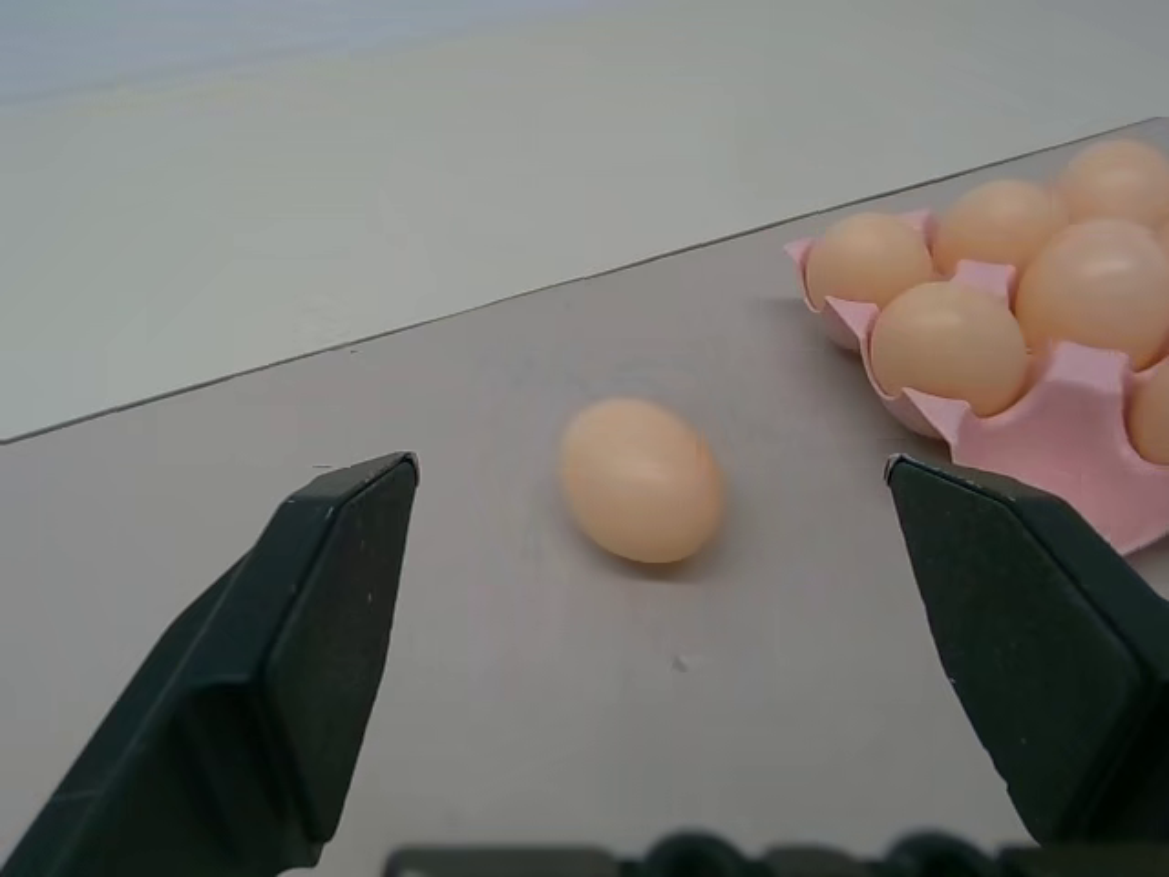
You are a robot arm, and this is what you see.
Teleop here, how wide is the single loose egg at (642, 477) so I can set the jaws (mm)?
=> 42 mm.
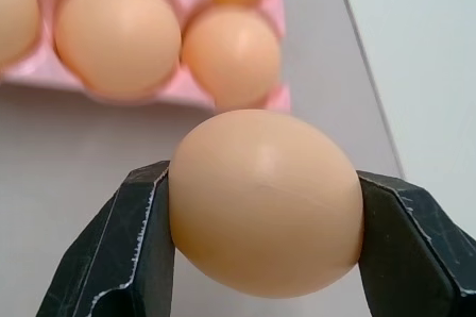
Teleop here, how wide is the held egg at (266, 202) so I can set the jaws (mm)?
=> 40 mm.
